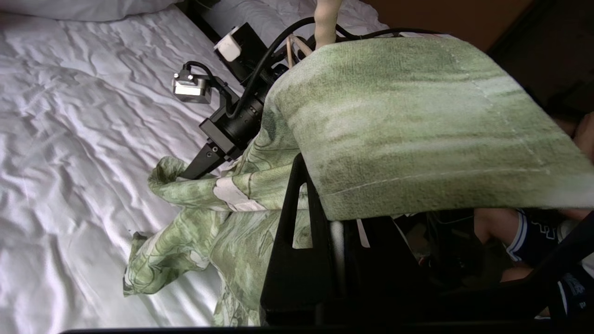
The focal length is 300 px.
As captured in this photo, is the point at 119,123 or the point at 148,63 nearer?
the point at 119,123

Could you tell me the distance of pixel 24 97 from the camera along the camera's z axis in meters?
0.575

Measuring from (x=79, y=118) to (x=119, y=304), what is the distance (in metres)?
0.396

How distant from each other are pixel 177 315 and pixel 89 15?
2.823 ft

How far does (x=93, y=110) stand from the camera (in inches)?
24.70

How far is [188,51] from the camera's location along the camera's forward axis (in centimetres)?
97.3

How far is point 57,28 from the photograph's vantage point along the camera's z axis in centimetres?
76.2

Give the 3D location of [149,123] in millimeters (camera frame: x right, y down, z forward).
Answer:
(-332, -108, 670)

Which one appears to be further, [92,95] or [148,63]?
[148,63]

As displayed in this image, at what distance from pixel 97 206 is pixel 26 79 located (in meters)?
0.351

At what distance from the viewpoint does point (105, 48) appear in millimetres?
789

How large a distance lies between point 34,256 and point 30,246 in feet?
0.061

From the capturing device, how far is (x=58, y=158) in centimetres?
51.8

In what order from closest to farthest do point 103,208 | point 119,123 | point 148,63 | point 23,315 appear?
1. point 23,315
2. point 103,208
3. point 119,123
4. point 148,63

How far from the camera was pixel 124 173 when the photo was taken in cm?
55.2

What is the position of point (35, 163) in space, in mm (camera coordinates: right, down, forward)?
(-435, -14, 495)

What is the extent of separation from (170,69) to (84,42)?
0.209m

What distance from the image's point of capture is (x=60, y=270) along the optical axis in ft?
1.344

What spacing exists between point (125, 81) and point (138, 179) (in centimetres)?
32.3

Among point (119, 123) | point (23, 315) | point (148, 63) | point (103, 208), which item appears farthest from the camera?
point (148, 63)

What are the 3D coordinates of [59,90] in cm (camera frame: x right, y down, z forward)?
(-49.8, -17.2, 62.5)

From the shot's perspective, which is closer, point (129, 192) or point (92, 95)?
point (129, 192)

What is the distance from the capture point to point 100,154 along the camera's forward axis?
559 millimetres
